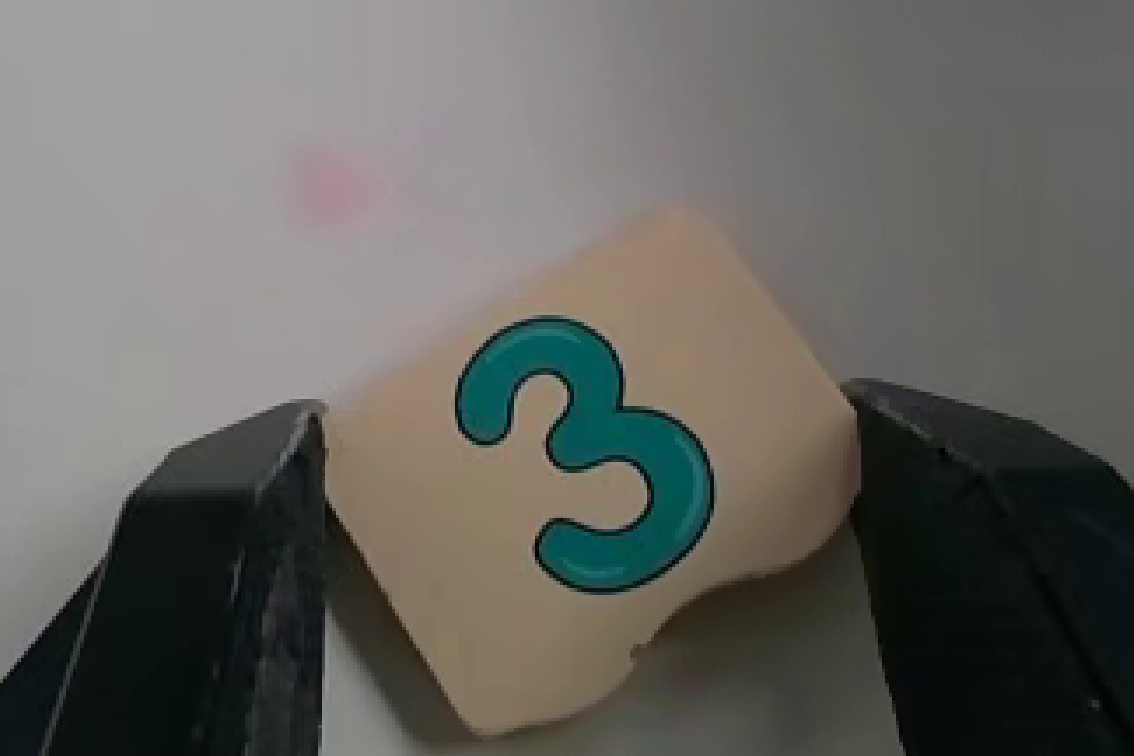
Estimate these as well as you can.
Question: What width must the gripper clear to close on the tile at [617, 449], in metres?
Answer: Just about 0.026 m.

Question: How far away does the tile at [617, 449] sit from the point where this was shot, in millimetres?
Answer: It's about 102 mm away.

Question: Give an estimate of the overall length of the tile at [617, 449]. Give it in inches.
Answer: It measures roughly 1.4 in.

